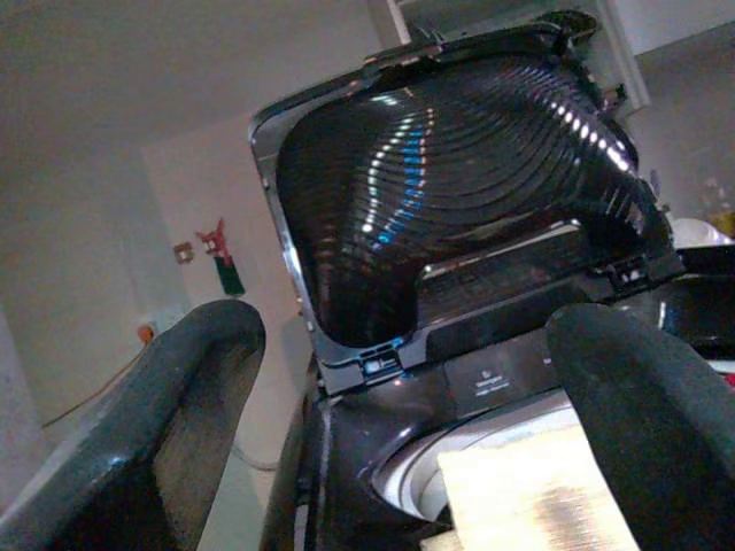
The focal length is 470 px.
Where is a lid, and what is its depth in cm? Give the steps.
Position in the image: (455, 189)
Endpoints: (283, 248), (626, 136)
Size in the image = √((626 − 283)² + (248 − 136)²) = 361 px
Actual size ≈ 47.4 cm
Depth = focal length × actual size / size in the image = 470 × 47.4 / 361 = 61.7 cm
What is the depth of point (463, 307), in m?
0.599
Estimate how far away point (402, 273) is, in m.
0.585
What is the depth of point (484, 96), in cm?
63.0
